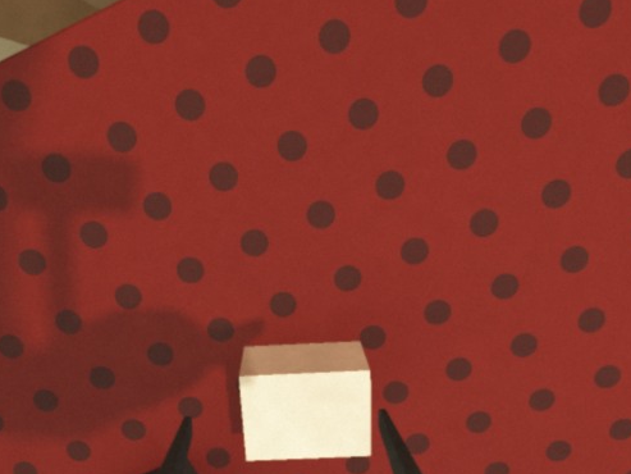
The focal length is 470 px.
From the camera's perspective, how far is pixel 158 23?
0.25m

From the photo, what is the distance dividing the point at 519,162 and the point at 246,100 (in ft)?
0.53

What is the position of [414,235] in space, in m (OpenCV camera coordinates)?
(0.059, -0.001, 0.290)

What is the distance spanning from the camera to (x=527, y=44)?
26.8 cm

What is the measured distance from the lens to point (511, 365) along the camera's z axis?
0.32 meters

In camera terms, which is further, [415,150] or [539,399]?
[539,399]

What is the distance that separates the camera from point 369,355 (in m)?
0.31

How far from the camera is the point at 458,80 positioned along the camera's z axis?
0.27 m

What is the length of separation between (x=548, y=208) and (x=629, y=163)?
0.163 feet

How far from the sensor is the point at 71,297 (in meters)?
0.28

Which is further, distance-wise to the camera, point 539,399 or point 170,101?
point 539,399

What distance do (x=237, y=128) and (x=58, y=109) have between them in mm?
102

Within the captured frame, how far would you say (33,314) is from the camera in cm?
28.6

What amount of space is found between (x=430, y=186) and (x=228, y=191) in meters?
0.12

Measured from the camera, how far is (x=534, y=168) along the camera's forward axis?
0.935 feet

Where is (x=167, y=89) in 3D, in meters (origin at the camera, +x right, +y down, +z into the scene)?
(-0.083, -0.082, 0.260)
